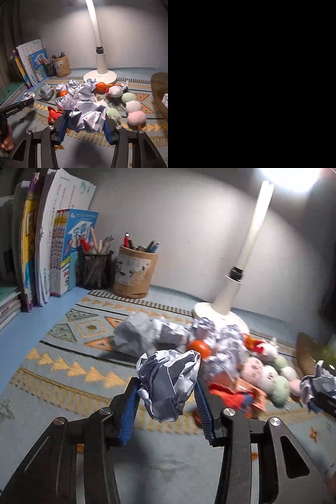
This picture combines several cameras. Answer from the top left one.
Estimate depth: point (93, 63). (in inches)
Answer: 18.2 inches
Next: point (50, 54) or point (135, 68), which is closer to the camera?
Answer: point (135, 68)
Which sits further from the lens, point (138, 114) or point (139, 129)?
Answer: point (138, 114)
